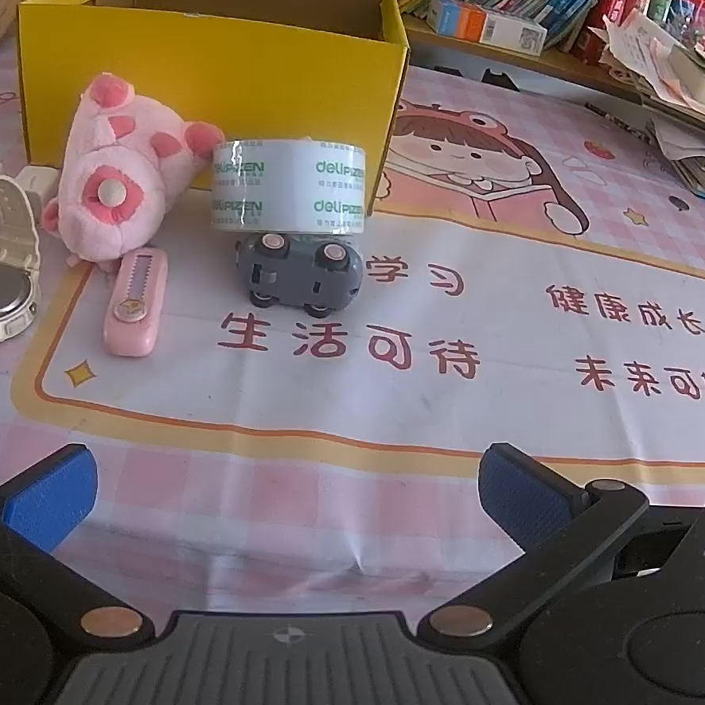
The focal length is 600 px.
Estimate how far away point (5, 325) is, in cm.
26.2
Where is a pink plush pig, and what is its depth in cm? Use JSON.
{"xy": [121, 184], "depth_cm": 28.2}
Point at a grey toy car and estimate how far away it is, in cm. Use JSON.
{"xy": [300, 268], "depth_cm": 29.0}
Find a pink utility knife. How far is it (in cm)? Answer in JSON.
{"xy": [136, 313], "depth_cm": 26.9}
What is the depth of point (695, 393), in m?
0.30
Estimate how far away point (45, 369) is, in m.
0.26
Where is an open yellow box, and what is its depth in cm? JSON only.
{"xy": [209, 84], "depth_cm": 33.3}
